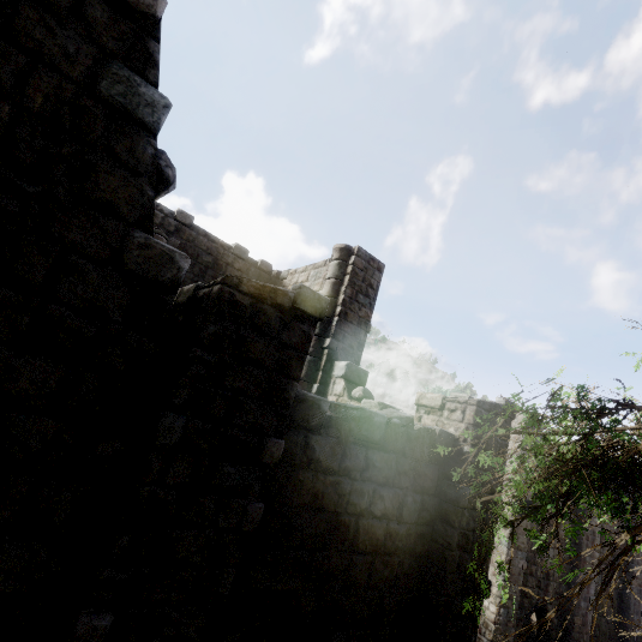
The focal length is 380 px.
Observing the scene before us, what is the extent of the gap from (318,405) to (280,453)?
963 mm

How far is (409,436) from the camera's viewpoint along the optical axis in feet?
20.2

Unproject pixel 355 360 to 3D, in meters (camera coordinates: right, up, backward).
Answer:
(1.04, -1.19, -11.34)

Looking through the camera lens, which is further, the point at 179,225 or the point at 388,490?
the point at 179,225

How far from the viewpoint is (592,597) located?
60.0 feet

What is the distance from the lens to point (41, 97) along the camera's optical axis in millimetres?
3434

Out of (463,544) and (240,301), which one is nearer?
(240,301)

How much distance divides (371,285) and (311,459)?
7.63 metres

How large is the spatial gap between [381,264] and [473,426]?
6.70 metres

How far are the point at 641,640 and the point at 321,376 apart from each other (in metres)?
19.8

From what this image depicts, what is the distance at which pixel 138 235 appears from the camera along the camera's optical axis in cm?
384

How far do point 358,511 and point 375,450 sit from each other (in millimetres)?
868

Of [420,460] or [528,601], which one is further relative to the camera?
[528,601]

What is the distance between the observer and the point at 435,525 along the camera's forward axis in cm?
641

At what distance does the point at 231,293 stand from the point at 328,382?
690 centimetres

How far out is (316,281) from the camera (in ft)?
43.1

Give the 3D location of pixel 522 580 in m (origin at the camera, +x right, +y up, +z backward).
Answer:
(8.98, -11.54, -16.83)

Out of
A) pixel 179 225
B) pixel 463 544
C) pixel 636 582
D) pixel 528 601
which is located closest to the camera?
pixel 463 544

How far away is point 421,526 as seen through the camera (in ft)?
20.5

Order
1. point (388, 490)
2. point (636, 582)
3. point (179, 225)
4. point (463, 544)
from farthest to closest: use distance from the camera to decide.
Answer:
point (636, 582) > point (179, 225) > point (463, 544) > point (388, 490)

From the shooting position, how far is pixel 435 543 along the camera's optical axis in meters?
6.28

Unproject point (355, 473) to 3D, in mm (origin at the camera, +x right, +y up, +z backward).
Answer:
(503, -2179, -5467)

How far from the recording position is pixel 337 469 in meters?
5.25
